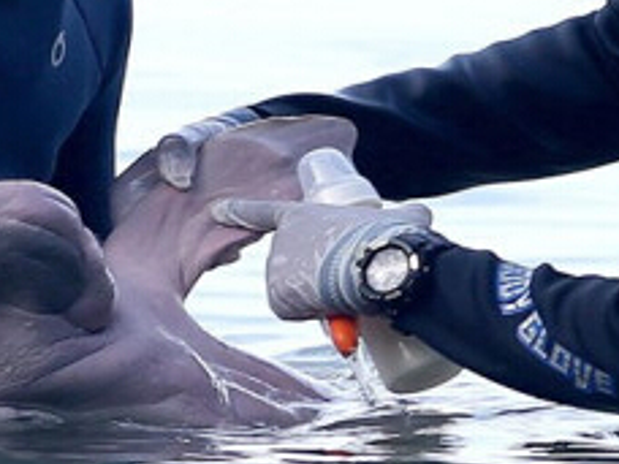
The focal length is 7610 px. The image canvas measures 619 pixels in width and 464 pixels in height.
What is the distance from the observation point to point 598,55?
12.8 m

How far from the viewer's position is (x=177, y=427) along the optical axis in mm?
11963

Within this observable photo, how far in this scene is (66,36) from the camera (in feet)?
40.5

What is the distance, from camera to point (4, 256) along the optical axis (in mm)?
11636

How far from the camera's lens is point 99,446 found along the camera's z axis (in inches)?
458

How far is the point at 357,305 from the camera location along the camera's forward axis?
11.4 m

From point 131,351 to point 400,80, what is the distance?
1.31m

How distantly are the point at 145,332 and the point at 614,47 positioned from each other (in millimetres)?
1075

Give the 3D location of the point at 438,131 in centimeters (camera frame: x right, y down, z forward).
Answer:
(22, -17, 1307)

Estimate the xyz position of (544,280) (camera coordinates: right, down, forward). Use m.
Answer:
(0.34, 0.07, 11.17)

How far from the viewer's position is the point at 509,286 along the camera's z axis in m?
11.2

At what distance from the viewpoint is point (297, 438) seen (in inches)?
474

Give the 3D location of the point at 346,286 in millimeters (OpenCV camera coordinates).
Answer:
(55, 81, 11339)

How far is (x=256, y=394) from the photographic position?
40.6ft

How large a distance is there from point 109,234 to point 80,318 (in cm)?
85

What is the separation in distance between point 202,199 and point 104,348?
66 centimetres
